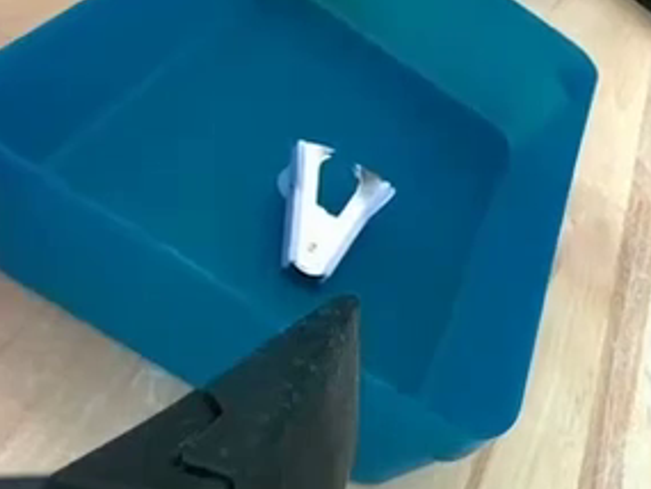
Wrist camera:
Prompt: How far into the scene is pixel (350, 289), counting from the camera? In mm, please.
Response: 309 millimetres

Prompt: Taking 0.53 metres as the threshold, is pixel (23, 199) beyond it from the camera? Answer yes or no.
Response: No

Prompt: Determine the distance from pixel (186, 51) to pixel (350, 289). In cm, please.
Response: 13.5 centimetres

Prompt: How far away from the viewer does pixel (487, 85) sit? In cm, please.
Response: 40.4 centimetres

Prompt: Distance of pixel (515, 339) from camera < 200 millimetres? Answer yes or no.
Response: No

